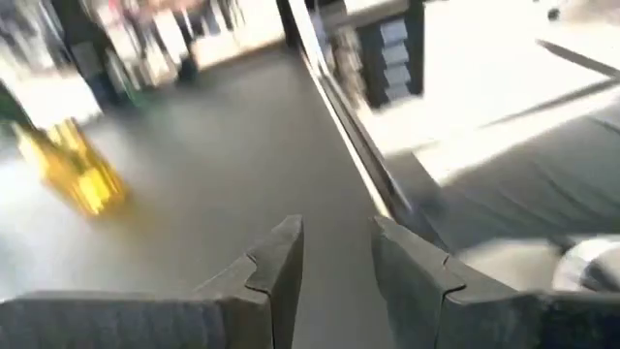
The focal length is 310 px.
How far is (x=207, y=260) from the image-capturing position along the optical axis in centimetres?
26.8

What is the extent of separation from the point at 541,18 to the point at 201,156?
274.3 centimetres

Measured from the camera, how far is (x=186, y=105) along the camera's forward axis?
1.655ft

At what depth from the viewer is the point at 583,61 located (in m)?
1.702

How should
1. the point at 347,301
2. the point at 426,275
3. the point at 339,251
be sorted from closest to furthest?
the point at 426,275 < the point at 347,301 < the point at 339,251

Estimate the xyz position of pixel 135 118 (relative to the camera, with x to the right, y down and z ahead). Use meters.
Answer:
(-0.292, -0.097, 0.515)

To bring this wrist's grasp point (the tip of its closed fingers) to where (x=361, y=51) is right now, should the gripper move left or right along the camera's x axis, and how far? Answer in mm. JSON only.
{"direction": "right", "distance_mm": 86}

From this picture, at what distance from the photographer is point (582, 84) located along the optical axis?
5.127ft

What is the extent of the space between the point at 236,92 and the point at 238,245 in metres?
0.298

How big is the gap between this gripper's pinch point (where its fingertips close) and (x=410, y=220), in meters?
0.123

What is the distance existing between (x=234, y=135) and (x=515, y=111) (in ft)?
5.286

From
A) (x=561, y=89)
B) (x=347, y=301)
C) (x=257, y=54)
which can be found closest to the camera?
(x=347, y=301)

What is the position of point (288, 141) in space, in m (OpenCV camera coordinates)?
(-0.028, -0.042, 0.366)

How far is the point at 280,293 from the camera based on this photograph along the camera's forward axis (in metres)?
0.067

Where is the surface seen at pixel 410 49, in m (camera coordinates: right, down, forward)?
(0.193, -0.250, 0.614)

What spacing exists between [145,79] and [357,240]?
0.534 metres

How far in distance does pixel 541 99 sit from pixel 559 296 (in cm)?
193.6

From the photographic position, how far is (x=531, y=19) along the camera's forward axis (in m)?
2.215

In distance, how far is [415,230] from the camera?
21.9 centimetres

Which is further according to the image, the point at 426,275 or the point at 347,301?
the point at 347,301

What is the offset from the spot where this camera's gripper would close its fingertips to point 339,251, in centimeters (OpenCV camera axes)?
(1.1, 3.8, 13.4)

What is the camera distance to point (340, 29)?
0.577 meters

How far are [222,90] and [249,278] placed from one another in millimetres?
495

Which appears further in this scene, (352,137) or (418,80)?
(418,80)

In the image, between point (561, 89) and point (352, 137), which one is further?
point (561, 89)

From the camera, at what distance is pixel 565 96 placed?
1534 mm

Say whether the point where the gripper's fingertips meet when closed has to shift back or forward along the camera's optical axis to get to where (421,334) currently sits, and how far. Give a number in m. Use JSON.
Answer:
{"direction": "back", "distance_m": 0.042}
